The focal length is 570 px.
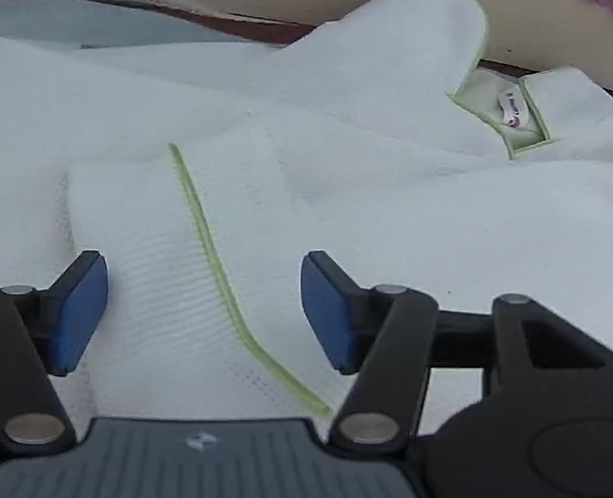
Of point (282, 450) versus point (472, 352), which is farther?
point (472, 352)

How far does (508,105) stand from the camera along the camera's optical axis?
13.46 inches

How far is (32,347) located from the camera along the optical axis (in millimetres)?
76

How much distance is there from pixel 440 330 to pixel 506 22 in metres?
0.340

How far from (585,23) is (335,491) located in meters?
0.431

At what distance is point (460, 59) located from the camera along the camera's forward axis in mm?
301

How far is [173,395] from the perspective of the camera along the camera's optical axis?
14.9cm

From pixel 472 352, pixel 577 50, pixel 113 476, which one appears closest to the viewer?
pixel 113 476

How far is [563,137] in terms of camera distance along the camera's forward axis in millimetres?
321

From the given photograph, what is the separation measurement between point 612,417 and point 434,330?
0.034m

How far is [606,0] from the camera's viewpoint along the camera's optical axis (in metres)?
0.358

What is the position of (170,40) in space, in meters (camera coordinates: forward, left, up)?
(0.289, 0.074, 0.114)

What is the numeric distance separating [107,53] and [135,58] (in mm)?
16

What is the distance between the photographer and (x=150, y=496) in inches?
2.19

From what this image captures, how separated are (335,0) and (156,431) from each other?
1.047 ft

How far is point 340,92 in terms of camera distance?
278mm

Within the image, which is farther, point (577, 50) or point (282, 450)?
point (577, 50)

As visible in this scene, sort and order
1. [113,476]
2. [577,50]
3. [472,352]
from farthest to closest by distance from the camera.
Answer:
1. [577,50]
2. [472,352]
3. [113,476]

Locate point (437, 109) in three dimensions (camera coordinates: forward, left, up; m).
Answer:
(0.286, -0.071, 0.070)

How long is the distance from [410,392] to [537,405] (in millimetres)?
18

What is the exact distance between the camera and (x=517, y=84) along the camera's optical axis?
0.389m

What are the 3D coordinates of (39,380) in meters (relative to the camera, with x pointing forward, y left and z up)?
(0.069, 0.035, -0.019)
